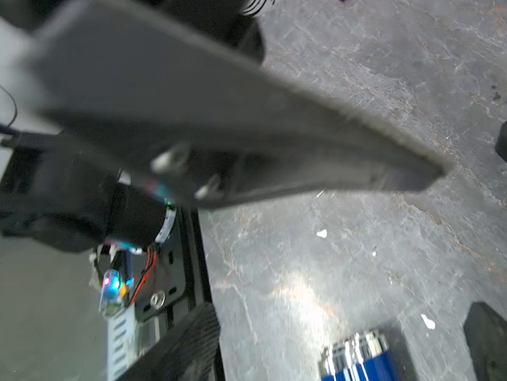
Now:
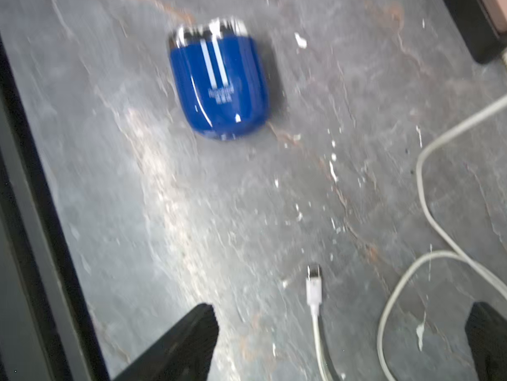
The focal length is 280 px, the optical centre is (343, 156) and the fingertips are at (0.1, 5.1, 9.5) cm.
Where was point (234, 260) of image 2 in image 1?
out of view
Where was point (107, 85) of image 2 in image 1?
out of view
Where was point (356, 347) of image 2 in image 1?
out of view
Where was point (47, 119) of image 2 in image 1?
out of view
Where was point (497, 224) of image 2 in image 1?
out of view
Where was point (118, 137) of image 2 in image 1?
out of view
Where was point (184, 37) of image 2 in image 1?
[331, 363]
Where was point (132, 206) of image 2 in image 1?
out of view
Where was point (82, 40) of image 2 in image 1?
[263, 342]
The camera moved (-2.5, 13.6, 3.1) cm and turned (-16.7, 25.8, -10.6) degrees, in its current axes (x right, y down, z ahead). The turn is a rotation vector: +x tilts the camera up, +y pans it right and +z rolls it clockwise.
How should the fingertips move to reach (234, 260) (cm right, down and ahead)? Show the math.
Same point in image 1: out of view, so can't triangulate
Depth by eye ~ 18.9 cm
Right of the camera ~ -7.3 cm
Down from the camera ~ 6.5 cm
Offset = (right, down, depth) - fingertips = (-7.3, 6.5, 18.9) - (0.1, 5.1, 9.5) = (-7.4, 1.4, 9.4) cm
Between the fingers? no
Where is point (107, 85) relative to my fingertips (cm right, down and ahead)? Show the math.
Same point in image 1: out of view, so can't triangulate
Depth by eye ~ 19.3 cm
Right of the camera ~ -16.3 cm
Down from the camera ~ -4.5 cm
Offset = (right, down, depth) - fingertips = (-16.3, -4.5, 19.3) - (0.1, 5.1, 9.5) = (-16.4, -9.6, 9.8) cm
Between the fingers? no
